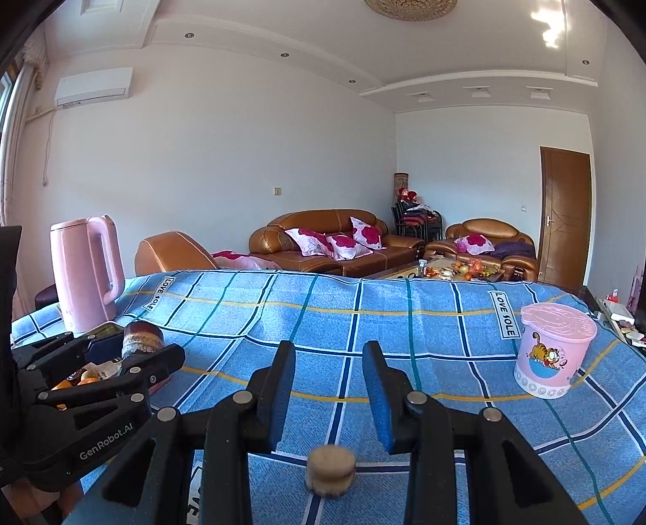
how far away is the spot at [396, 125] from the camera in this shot 4.18 metres
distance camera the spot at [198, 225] 2.25 metres
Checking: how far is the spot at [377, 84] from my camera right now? 3.16 metres
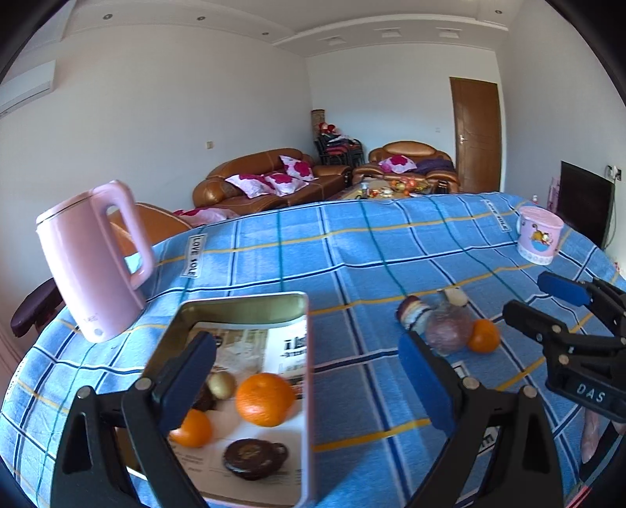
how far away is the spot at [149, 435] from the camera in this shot 0.04 metres
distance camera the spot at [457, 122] 2.83 metres
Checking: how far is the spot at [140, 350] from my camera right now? 0.24 metres
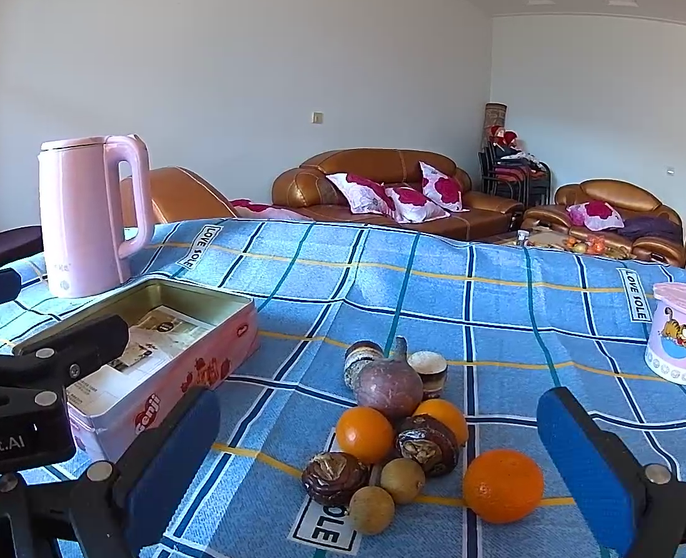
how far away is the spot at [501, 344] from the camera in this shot 0.36 metres
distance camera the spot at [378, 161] 2.97 metres
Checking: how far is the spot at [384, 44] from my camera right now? 2.96 metres
